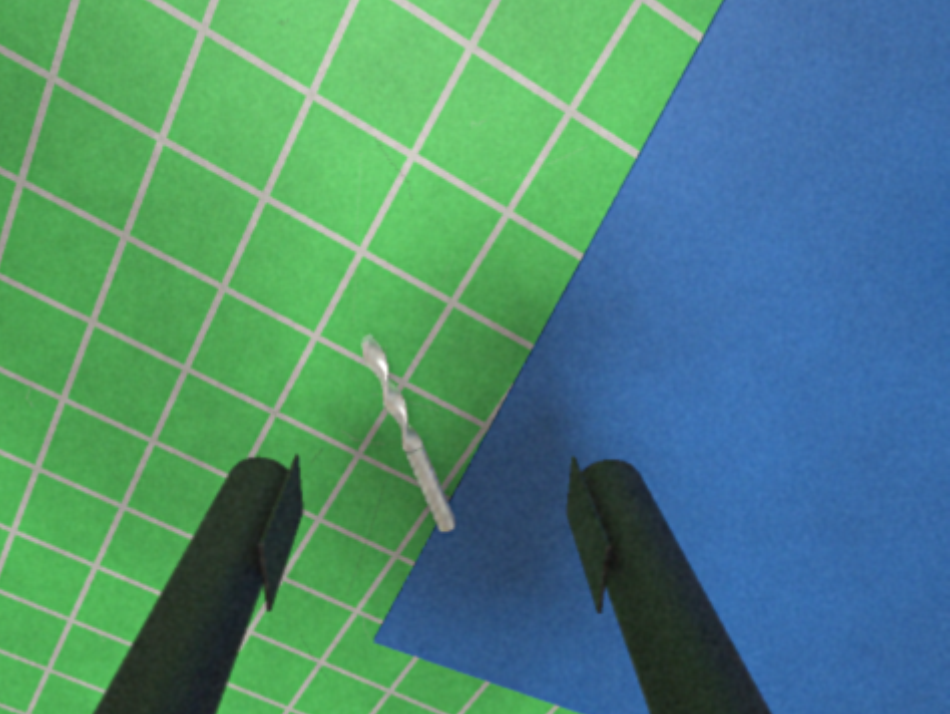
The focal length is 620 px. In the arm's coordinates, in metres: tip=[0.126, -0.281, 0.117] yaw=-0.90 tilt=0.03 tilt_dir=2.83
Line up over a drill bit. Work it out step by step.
Drill bit: at (411, 438)
Spot straight below the gripper: (442, 329)
Error right in the image ≈ -0.009 m
Error up in the image ≈ -0.036 m
Image right, in the arm's axes = (cos(yaw), sin(yaw)) = (cos(-0.90), sin(-0.90)) = (0.622, -0.783)
Image up, in the arm's axes = (-sin(yaw), cos(yaw)) = (0.783, 0.622)
Move = error right × image right + error up × image up = -0.009 × (0.622, -0.783) + (-0.036) × (0.783, 0.622) = (-0.034, -0.015) m
New position = tip + move = (0.126, -0.281) + (-0.034, -0.015) = (0.092, -0.296) m
Length of the move = √((-0.034)² + (-0.015)²) = 0.037 m
Lined up before the move (within 0.02 m)? 0.037 ≥ 0.02, so no
